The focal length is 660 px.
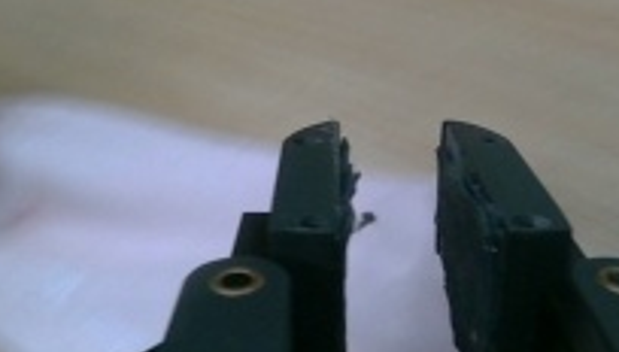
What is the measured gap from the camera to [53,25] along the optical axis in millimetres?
260

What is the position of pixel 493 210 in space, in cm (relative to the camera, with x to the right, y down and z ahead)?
(2.1, 0.4, 7.5)

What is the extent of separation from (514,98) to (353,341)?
7.7cm

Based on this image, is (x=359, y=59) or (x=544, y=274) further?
(x=359, y=59)

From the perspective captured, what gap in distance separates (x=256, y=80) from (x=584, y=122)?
99 mm

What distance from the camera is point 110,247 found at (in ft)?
0.620

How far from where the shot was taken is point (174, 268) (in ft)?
0.584

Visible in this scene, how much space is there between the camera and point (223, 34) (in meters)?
0.225

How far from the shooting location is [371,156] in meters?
0.179

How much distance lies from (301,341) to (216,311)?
0.61 inches

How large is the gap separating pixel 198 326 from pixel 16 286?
0.480 feet

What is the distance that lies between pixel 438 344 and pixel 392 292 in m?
0.016

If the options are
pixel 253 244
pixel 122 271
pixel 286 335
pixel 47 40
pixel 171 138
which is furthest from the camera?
pixel 47 40

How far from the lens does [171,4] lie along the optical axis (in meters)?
0.244

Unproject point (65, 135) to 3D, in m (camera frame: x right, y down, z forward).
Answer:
(-0.080, -0.014, 0.221)

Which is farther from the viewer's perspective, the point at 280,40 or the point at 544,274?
the point at 280,40

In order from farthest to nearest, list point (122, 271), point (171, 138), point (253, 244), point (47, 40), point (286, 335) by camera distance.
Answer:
point (47, 40)
point (171, 138)
point (122, 271)
point (253, 244)
point (286, 335)

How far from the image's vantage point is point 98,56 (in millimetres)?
241

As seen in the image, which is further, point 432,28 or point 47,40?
point 47,40

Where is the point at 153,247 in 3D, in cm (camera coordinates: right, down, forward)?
(-4.3, 1.9, 18.4)

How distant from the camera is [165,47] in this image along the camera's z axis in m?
0.232

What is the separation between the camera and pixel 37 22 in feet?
0.866

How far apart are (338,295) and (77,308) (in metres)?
0.124
